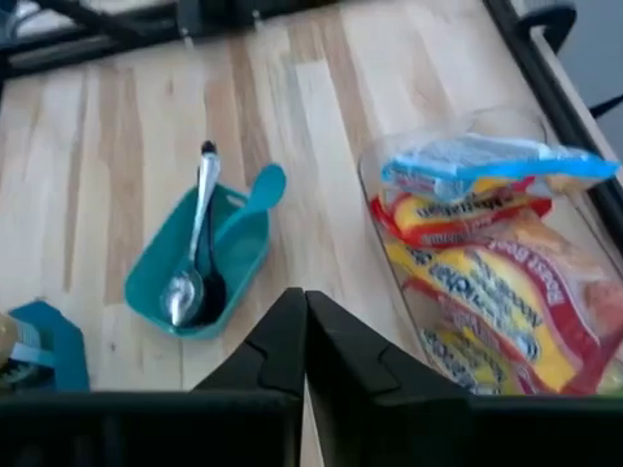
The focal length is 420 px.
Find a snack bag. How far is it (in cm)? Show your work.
Location: (523, 292)
Opposite edges: (477, 338), (555, 232)
Apparent size = sqrt((555 - 477)^2 + (338 - 232)^2) = 132 px
Actual size ≈ 9.5 cm
Distance = focal length * actual size / apparent size = 420 * 9.5 / 132 = 30.2 cm
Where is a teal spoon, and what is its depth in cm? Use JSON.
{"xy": [270, 182], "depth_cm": 40.9}
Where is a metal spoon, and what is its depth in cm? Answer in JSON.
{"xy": [183, 292], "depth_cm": 43.5}
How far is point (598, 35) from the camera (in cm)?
141.1
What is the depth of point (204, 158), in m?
0.44
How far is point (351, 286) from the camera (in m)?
0.44
